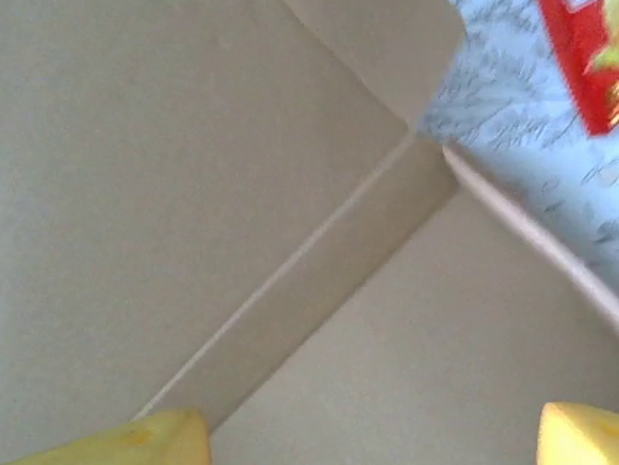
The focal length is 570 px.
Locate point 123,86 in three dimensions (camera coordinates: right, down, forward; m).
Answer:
(-0.065, -0.051, 0.204)

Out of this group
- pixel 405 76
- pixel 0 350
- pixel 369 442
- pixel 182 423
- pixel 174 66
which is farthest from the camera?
pixel 369 442

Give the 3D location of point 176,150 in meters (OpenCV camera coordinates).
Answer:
(-0.050, -0.031, 0.223)

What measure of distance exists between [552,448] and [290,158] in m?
0.174

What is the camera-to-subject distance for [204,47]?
0.671ft

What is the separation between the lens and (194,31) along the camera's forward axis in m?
0.200

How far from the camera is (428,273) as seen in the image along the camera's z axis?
0.289 meters

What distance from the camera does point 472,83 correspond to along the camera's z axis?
29.2 centimetres

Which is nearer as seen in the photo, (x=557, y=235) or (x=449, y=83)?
(x=557, y=235)

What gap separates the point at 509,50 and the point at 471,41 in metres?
0.022

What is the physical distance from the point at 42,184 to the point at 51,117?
0.026 meters

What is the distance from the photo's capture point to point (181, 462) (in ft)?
0.278

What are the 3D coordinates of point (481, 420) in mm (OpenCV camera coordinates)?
(82, 89, 266)

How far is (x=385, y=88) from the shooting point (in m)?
0.232

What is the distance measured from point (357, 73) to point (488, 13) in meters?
0.112

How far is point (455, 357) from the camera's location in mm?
277

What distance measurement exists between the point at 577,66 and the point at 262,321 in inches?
7.61

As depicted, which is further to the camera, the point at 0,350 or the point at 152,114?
the point at 0,350

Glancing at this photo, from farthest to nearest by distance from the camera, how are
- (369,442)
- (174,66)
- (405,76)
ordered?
(369,442) → (405,76) → (174,66)

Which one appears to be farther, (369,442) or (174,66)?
(369,442)

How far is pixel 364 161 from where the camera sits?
0.253m

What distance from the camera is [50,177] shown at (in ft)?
0.702

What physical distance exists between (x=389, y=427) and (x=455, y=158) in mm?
138
